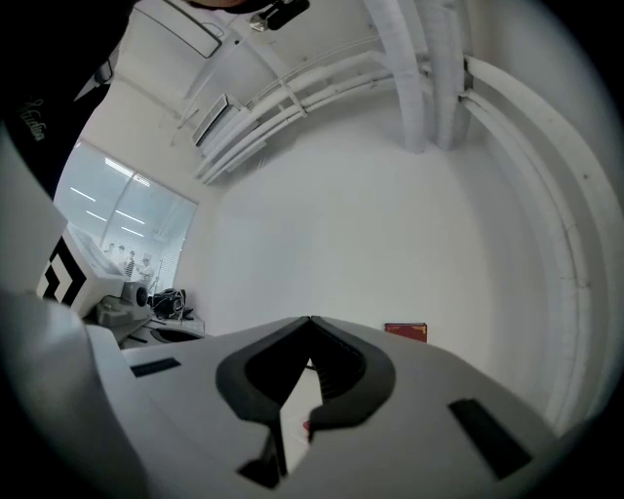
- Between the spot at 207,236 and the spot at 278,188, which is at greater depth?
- The spot at 207,236.
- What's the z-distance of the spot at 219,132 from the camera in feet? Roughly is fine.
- Approximately 4 feet.
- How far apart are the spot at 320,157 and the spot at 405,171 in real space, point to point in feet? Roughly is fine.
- Approximately 2 feet.
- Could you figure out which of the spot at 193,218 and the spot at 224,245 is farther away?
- The spot at 193,218.
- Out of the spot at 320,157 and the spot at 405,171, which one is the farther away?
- The spot at 320,157.
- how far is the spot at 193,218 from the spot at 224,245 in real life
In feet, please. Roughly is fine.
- Approximately 3 feet.
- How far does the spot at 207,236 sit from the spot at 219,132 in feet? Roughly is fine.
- Approximately 5 feet.
